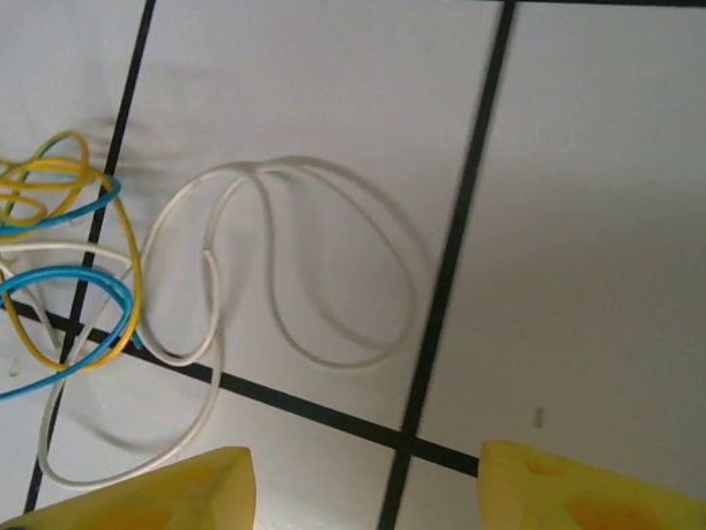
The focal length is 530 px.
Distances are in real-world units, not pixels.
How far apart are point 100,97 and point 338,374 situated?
10.7 centimetres

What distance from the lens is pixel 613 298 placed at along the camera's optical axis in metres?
0.103

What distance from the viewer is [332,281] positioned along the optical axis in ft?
0.405

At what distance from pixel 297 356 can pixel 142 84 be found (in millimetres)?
89

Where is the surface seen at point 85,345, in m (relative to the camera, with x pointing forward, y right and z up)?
(0.147, -0.075, -0.023)

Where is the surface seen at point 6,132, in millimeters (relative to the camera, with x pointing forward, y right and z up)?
(167, -109, 42)

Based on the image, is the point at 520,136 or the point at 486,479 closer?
the point at 486,479

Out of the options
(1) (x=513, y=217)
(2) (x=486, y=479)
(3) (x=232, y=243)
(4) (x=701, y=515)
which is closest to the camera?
(4) (x=701, y=515)

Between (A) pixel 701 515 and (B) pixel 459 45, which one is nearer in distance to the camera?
(A) pixel 701 515

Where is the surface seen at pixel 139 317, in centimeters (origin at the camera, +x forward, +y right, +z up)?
(14.1, -5.7, -1.4)

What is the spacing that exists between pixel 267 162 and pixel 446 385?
0.068m

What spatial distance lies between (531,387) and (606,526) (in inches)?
1.43

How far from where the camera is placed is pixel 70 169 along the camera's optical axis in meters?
0.144

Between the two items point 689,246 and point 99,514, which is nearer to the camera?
point 99,514

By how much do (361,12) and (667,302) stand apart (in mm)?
93

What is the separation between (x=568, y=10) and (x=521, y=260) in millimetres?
53

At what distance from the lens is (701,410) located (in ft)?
0.314

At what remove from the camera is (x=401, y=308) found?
11.7 centimetres

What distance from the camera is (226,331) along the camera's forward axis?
0.433 ft

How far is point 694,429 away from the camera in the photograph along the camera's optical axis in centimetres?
9.6

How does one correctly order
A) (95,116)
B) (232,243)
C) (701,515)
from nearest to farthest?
(701,515)
(232,243)
(95,116)

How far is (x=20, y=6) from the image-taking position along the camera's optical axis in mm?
170

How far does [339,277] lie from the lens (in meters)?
0.123
